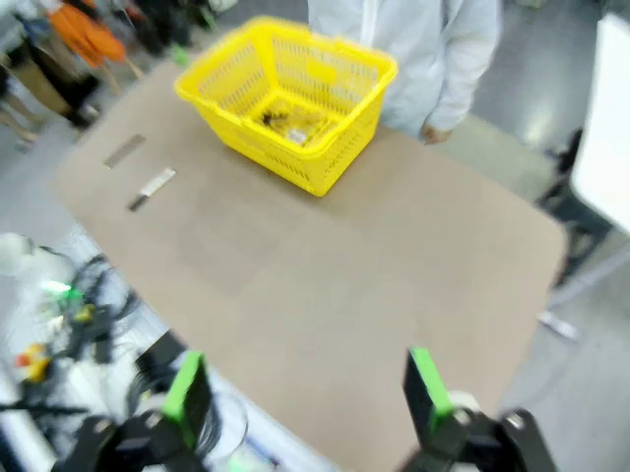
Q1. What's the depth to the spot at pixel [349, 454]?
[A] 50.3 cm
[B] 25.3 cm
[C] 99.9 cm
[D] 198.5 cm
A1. [A] 50.3 cm

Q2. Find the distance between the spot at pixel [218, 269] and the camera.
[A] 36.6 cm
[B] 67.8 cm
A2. [B] 67.8 cm

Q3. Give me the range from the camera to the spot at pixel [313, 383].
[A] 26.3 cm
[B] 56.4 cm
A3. [B] 56.4 cm

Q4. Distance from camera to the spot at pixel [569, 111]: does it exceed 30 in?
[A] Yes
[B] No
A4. [A] Yes

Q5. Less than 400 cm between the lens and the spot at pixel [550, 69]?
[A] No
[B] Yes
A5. [B] Yes

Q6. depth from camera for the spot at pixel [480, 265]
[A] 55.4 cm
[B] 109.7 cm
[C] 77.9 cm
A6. [A] 55.4 cm

